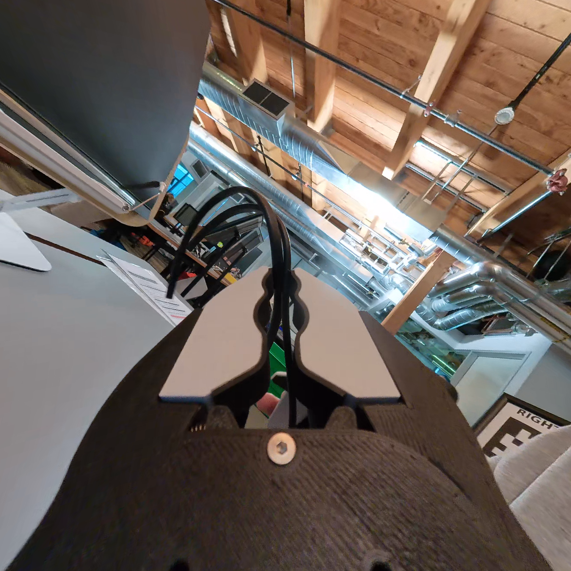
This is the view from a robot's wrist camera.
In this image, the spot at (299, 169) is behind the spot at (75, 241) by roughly 4.5m.
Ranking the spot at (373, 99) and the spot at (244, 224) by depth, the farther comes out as the spot at (373, 99).
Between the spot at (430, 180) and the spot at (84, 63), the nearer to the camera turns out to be the spot at (84, 63).
